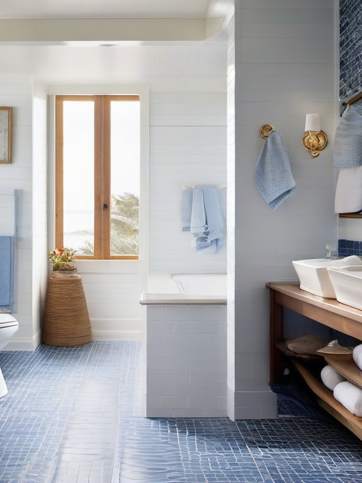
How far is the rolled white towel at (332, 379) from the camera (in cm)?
245.1
